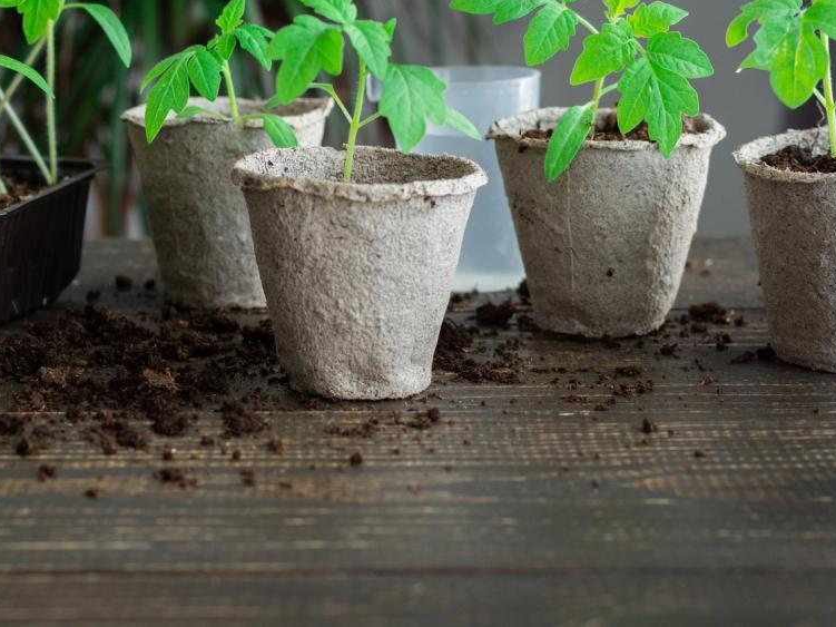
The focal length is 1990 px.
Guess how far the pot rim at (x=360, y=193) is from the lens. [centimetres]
61.8 cm
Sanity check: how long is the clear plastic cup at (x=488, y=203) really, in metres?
0.086 m
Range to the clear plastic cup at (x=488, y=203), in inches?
30.0 in
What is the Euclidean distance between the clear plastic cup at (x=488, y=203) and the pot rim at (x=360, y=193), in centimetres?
15.4 cm
